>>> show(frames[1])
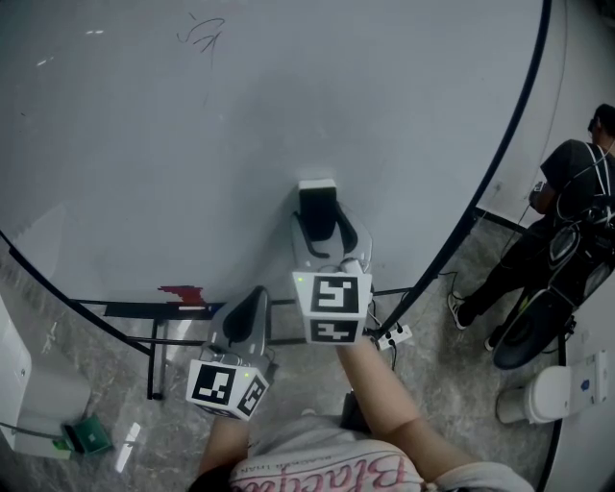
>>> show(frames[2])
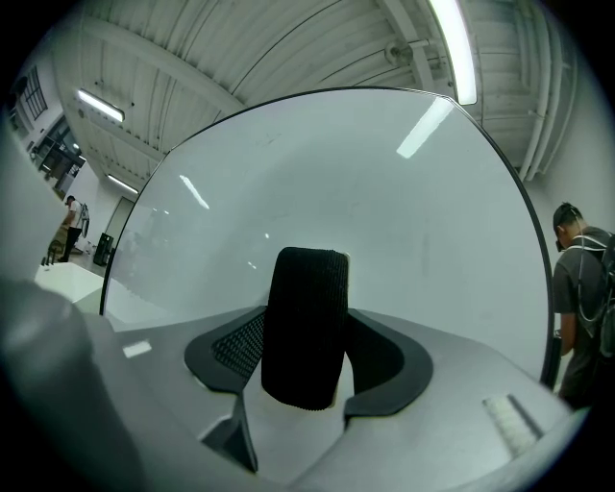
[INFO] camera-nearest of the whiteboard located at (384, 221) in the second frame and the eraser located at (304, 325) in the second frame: eraser
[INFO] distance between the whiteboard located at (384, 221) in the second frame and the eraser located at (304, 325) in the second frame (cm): 10.7
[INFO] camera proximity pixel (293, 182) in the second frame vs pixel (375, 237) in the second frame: pixel (375, 237) in the second frame
